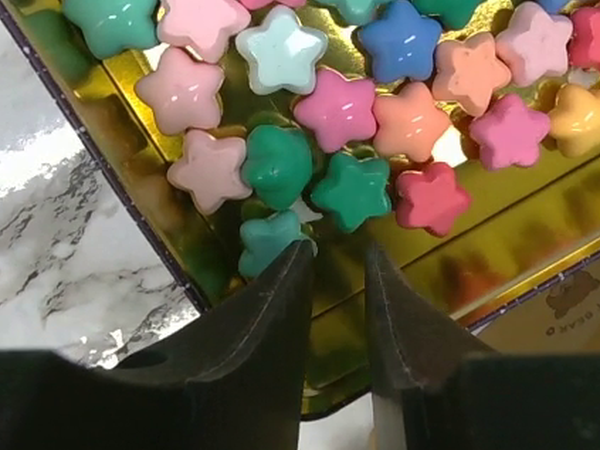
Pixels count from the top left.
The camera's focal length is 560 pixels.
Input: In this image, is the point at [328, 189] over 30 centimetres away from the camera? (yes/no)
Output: No
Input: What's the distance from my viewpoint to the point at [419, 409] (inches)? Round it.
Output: About 2 inches.
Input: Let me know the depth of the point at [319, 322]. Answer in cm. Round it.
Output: 17 centimetres from the camera.
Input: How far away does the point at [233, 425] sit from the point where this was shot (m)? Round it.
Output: It's 0.07 metres away.
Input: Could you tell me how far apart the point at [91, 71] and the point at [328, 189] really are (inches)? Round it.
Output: Somewhere around 3 inches.
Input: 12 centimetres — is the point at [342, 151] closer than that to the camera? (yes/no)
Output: No
